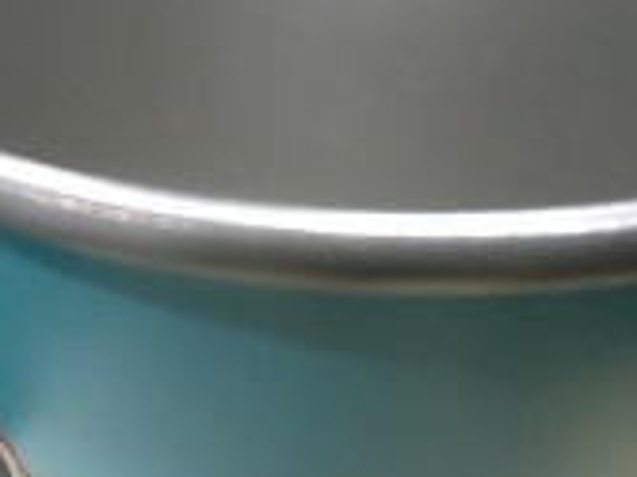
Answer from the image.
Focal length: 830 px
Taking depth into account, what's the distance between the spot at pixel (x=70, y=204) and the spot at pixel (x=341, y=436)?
2.1 centimetres
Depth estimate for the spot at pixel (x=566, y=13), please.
9.7 centimetres
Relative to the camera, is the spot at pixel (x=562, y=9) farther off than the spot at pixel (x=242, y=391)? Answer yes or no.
Yes
